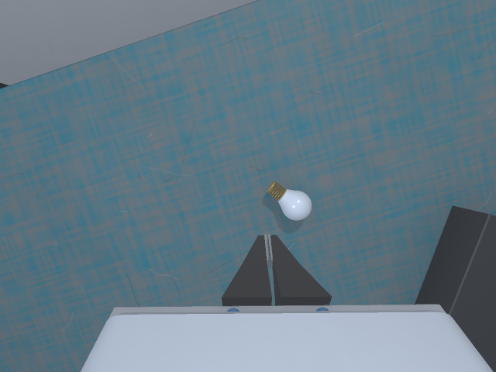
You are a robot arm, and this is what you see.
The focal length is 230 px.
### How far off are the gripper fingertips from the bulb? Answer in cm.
Distance is 4.7 cm.

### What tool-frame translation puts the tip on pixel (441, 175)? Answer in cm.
15.1 cm right, 0.7 cm up and 6.8 cm forward in the hand's frame.

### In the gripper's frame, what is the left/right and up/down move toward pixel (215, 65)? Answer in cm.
It needs 3.8 cm left and 8.8 cm up.

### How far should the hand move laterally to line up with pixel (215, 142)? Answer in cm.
Approximately 3.9 cm left.

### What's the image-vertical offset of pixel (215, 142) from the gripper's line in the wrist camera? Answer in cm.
3.1 cm up in the wrist view.

